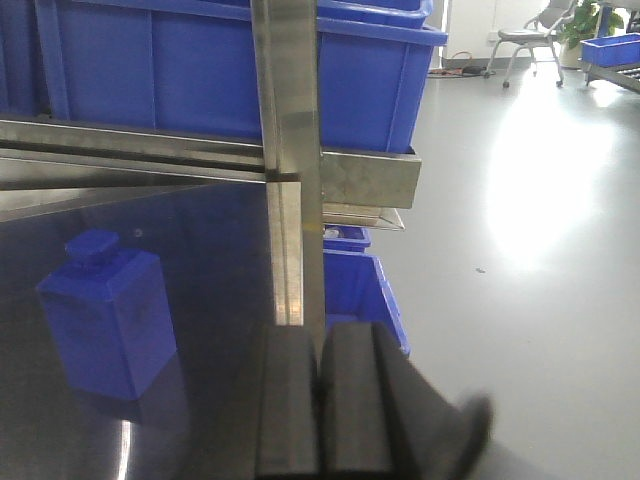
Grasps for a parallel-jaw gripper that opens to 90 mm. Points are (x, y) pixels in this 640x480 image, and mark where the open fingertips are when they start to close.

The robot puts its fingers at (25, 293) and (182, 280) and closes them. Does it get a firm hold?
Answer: Yes

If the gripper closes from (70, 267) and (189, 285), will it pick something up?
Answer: Yes

